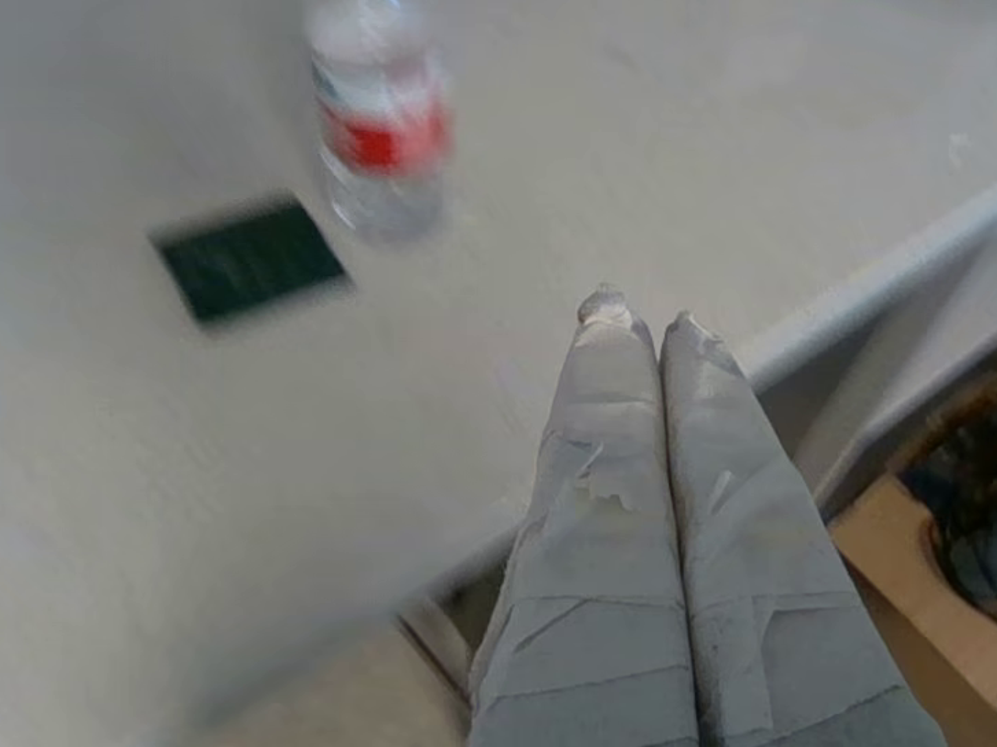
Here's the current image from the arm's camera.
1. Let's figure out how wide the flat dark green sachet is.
0.084 metres.
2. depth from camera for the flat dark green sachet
0.495 metres.
